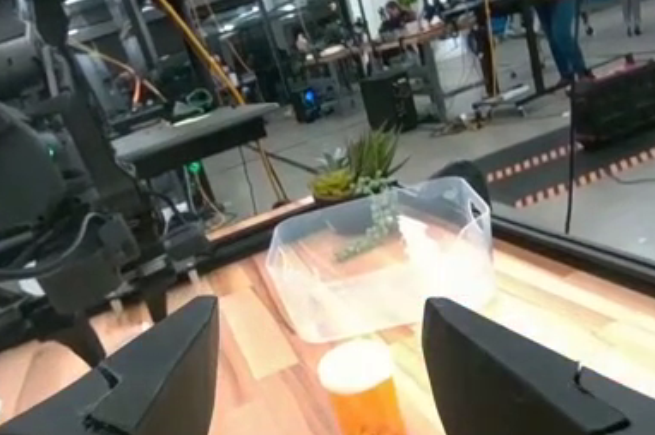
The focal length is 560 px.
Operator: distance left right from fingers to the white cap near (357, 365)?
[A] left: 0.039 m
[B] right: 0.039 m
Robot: [B] right: 0.039 m
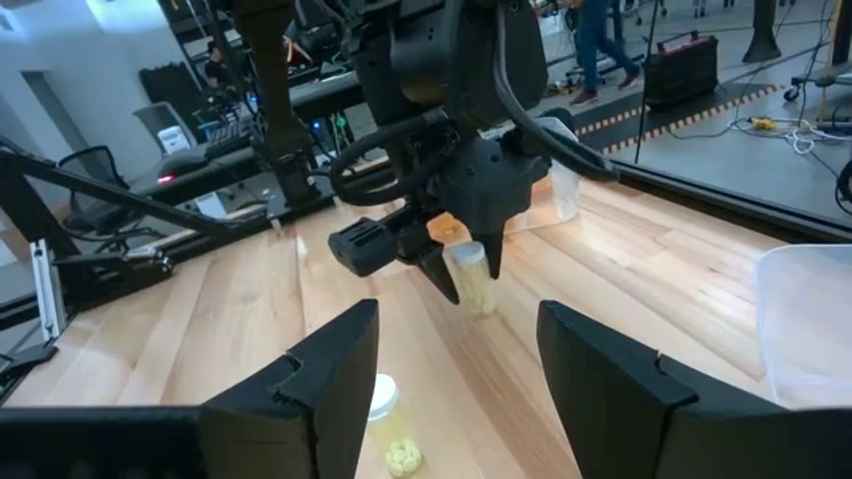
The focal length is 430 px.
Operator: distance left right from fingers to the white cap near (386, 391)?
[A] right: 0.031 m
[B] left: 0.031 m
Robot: [B] left: 0.031 m
